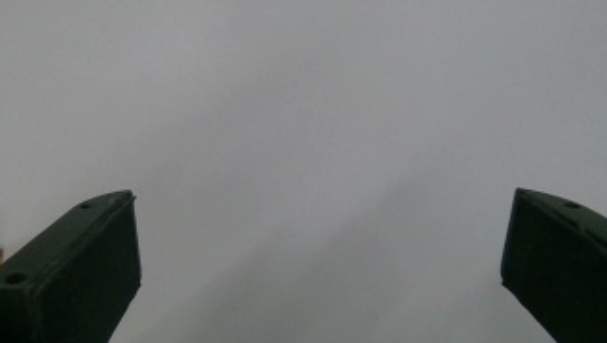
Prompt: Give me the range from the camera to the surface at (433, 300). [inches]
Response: 5.0 inches

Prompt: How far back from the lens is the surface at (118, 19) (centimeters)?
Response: 19.3 centimeters

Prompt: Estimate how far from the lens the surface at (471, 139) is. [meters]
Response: 0.152 meters

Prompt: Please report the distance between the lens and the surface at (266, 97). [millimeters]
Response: 166 millimeters

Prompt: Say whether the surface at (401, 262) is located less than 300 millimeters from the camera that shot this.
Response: Yep

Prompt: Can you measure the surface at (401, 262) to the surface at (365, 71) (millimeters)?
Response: 79 millimeters

